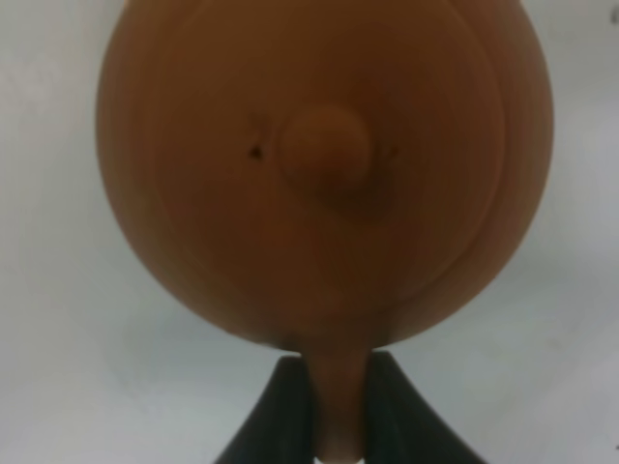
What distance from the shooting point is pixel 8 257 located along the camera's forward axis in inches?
6.06

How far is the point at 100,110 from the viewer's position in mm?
147

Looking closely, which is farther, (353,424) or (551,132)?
(551,132)

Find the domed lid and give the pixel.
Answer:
(325,144)

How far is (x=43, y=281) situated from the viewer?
15.7 cm

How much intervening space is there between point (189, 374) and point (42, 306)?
0.044 metres

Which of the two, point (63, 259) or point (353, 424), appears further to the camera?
point (63, 259)

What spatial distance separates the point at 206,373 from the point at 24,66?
0.094 metres

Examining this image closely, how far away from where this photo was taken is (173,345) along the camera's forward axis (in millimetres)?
167

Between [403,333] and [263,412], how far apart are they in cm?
7.9

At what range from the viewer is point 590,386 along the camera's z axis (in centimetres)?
19.2

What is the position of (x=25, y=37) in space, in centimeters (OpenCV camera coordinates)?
(-6.8, -4.7, 14.2)

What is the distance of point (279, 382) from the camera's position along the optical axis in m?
0.103

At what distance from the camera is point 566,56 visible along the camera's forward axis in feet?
0.540

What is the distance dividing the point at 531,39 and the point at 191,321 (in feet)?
0.393

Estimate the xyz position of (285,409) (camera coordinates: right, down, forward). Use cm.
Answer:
(-0.4, 2.8, 9.3)

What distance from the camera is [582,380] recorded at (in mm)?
191

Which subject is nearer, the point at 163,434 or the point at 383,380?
the point at 383,380
